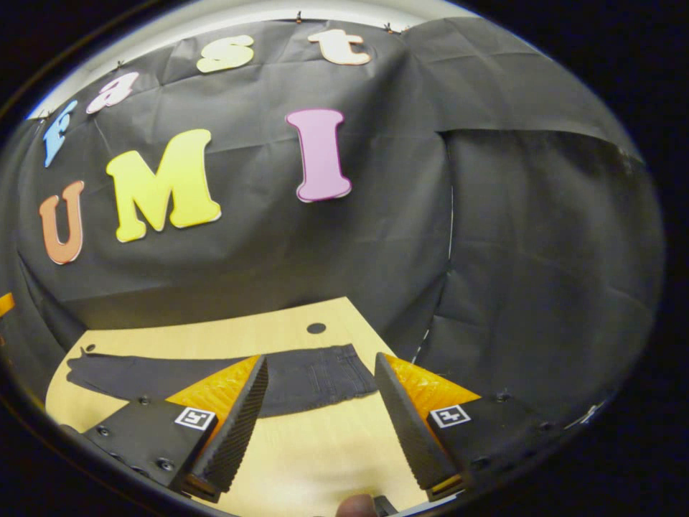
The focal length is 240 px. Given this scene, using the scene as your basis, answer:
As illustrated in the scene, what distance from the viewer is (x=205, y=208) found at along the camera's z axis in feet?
1.639

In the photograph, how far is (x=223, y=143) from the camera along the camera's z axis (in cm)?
46.7

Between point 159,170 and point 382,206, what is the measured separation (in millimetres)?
654

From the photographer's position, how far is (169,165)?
1.405 feet

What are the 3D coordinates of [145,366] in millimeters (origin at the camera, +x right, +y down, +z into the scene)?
(-477, 301, 337)

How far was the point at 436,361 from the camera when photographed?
864 millimetres

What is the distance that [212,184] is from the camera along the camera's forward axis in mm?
489

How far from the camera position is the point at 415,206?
2.250 ft

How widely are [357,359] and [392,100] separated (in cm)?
84.3

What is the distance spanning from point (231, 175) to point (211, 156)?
0.284 feet

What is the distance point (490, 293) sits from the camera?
0.651 metres

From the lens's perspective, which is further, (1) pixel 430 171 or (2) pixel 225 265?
(1) pixel 430 171

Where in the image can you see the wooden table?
[304,452]

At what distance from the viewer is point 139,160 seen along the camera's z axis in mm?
386

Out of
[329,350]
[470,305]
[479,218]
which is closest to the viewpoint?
[329,350]

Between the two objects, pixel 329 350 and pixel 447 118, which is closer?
pixel 329 350

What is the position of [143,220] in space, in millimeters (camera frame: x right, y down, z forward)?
(-543, -125, 443)

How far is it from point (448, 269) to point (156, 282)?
3.118ft
